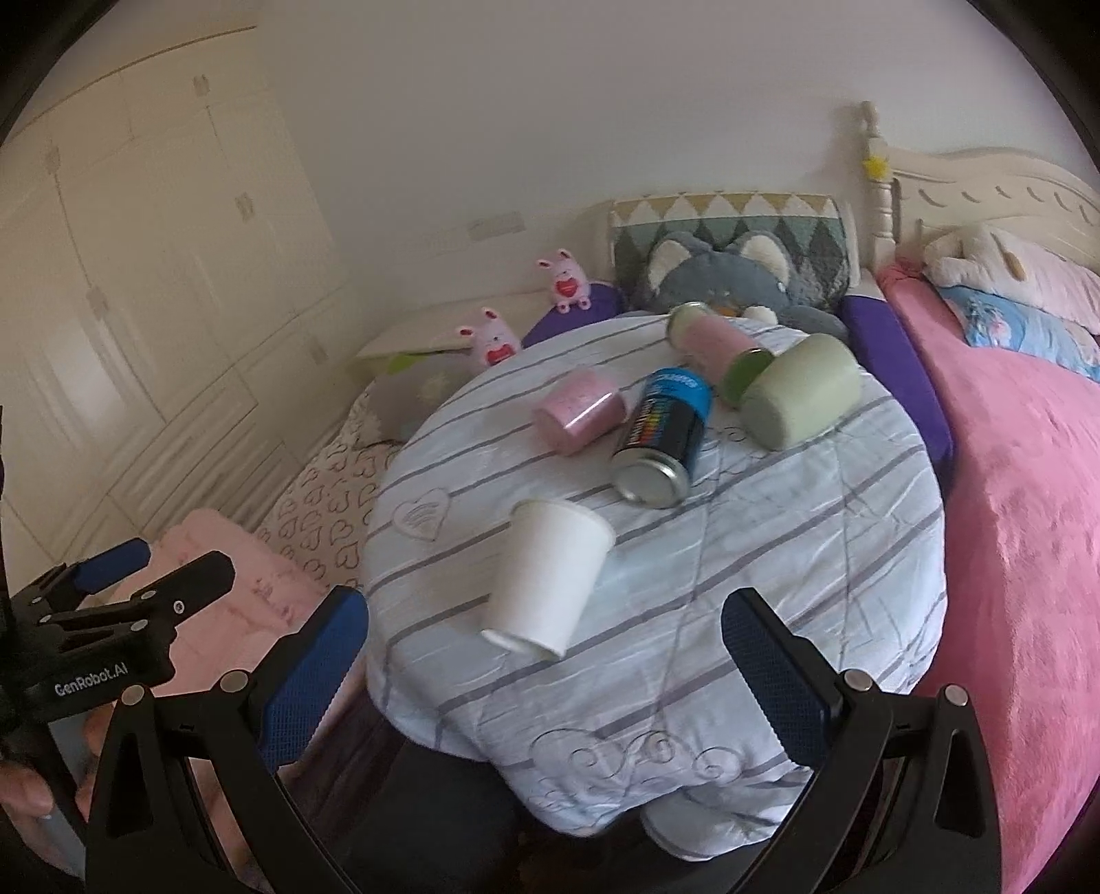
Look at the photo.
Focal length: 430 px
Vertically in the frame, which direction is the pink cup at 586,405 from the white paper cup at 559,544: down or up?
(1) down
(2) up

2

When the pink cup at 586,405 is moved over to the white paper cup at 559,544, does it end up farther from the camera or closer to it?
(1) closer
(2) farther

1

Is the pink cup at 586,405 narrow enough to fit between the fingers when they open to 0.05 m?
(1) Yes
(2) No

2

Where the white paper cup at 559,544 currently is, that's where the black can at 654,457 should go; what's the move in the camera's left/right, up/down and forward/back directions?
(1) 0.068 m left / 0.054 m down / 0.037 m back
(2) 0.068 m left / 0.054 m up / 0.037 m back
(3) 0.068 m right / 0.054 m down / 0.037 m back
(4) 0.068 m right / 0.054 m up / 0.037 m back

1

